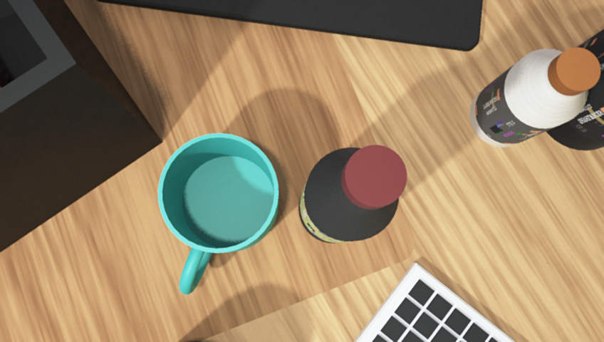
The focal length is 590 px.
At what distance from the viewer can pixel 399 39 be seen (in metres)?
0.524

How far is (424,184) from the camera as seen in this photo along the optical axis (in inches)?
20.34

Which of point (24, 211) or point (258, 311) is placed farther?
point (258, 311)

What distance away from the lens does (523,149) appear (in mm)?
524

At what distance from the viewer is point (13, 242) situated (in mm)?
495

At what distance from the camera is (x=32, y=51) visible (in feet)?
1.693

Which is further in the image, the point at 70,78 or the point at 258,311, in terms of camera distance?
the point at 258,311

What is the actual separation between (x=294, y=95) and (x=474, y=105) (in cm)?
15.8

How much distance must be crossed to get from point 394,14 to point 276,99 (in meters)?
0.130

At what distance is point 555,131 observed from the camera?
513mm

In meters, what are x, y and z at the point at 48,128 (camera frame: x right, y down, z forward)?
(-0.147, -0.025, 0.341)

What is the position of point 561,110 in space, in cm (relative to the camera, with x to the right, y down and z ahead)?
(18.4, -4.3, 41.8)

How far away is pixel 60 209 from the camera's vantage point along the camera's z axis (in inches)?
19.58

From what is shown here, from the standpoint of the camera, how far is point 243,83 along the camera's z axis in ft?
1.714

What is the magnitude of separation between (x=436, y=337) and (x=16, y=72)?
1.390ft

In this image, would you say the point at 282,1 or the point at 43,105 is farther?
the point at 282,1

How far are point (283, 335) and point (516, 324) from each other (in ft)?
0.655

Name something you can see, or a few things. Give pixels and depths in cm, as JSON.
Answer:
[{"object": "mug", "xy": [216, 199], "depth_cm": 50.4}, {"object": "bottle", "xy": [352, 194], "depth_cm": 28.0}]
